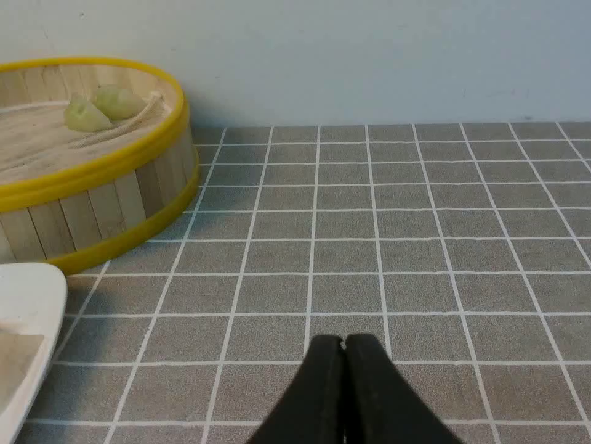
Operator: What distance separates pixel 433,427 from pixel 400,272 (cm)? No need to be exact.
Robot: Roughly 31 cm in a straight line.
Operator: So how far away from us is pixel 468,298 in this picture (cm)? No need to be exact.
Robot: Maybe 36 cm.
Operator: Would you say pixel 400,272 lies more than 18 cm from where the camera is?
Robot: yep
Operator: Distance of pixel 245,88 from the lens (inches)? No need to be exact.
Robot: Looks like 23 in.
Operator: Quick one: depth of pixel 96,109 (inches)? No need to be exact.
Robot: 21 in.
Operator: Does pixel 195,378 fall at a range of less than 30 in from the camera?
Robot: yep
